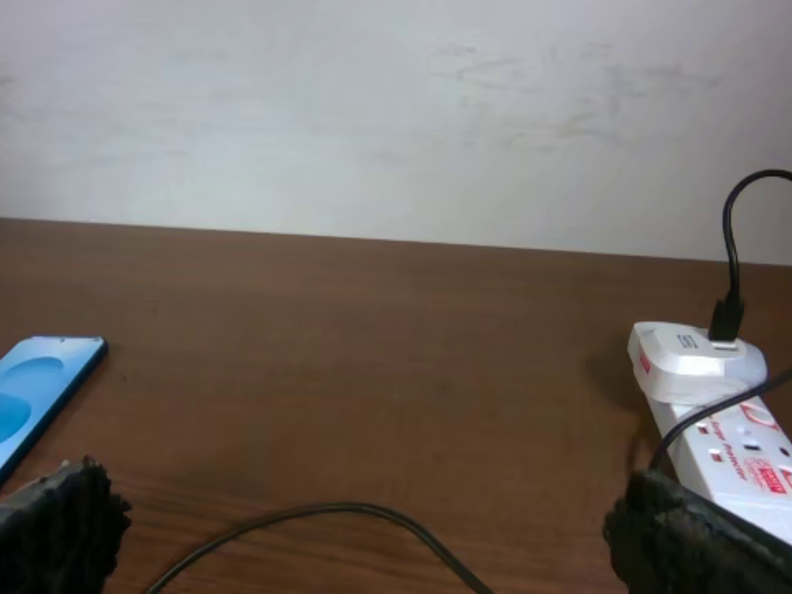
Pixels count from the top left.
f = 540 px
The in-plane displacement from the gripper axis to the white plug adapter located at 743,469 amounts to 20.4 centimeters right and 13.7 centimeters down.
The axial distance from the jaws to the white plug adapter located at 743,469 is 15.5 centimeters.
